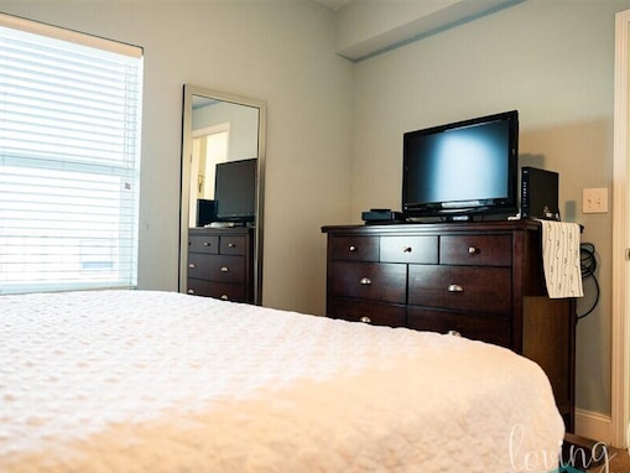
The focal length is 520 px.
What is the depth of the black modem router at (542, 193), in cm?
243.4
